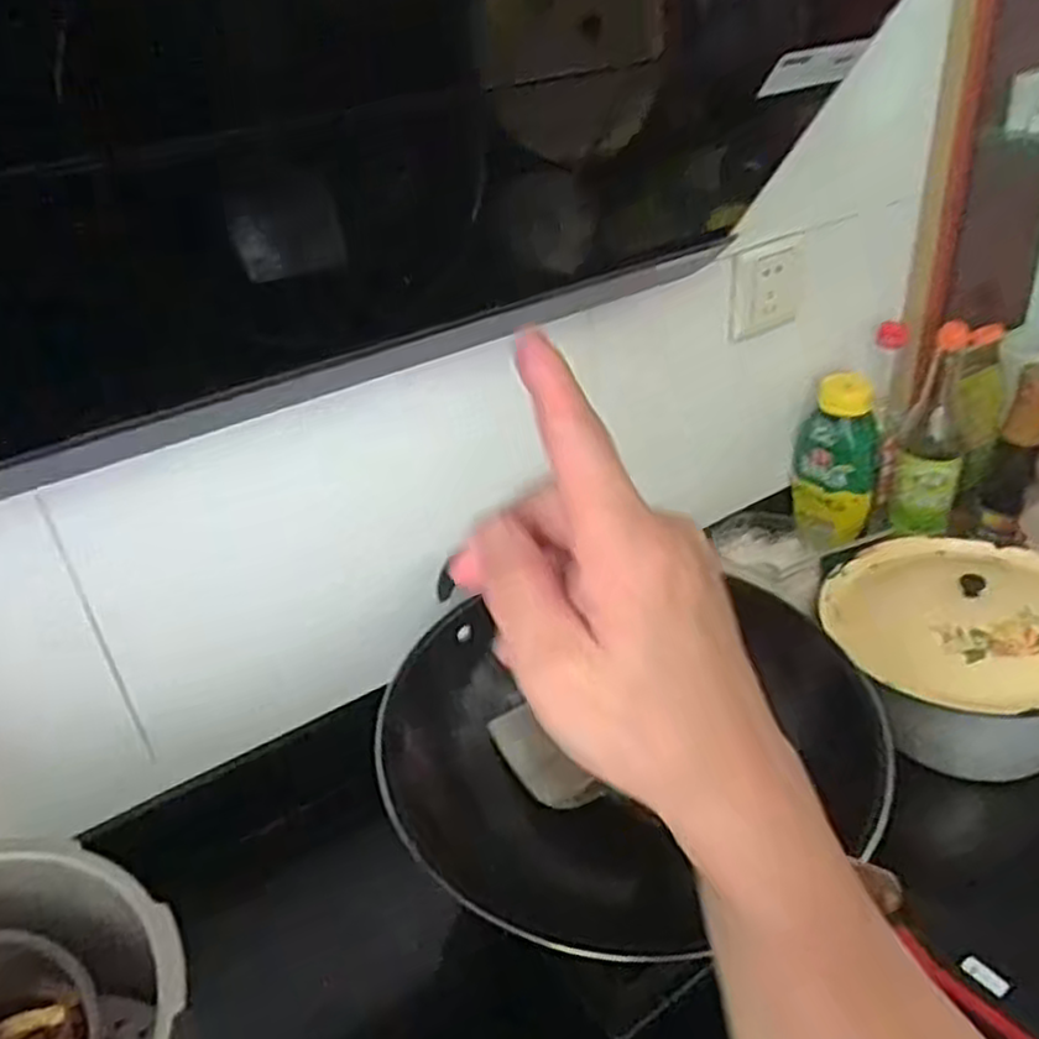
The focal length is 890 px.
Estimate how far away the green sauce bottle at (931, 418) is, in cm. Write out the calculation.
Opposite edges: (955, 321), (912, 534)
Actual span ~ 23.7 cm
Span in the image = sqrt((955 - 912)**2 + (534 - 321)**2) = 217 px
Depth = focal length * actual span / span in the image = 890 * 23.7 / 217 = 97.2 cm
